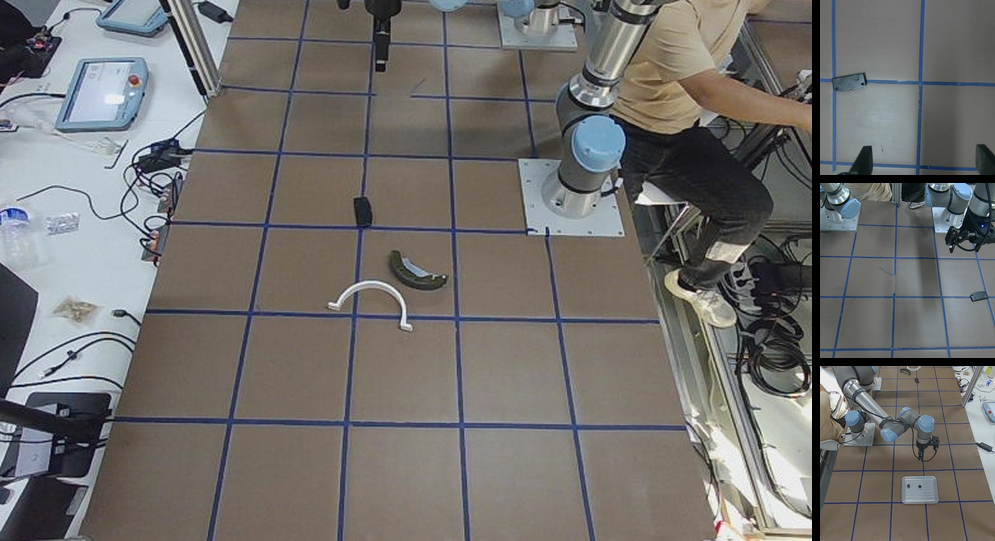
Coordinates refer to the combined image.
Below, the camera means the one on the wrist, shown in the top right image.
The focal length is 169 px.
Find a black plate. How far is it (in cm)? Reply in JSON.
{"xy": [849, 83], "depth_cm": 45.9}
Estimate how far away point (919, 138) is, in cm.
47.6
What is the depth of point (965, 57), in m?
0.456
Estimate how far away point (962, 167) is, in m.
0.479
